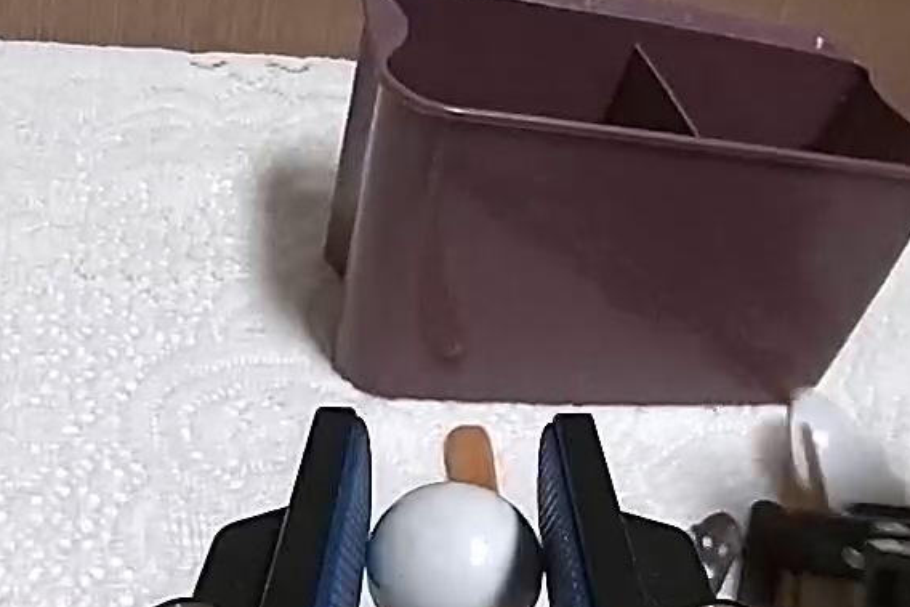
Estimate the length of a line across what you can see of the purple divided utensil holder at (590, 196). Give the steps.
Real span: about 13.3 cm
Opposite edges: (614, 403), (662, 7)
Span in the image = sqrt((662 - 614)^2 + (403 - 7)^2) = 399 px
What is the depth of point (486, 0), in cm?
30.8
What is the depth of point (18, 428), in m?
0.25
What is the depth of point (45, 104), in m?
0.38
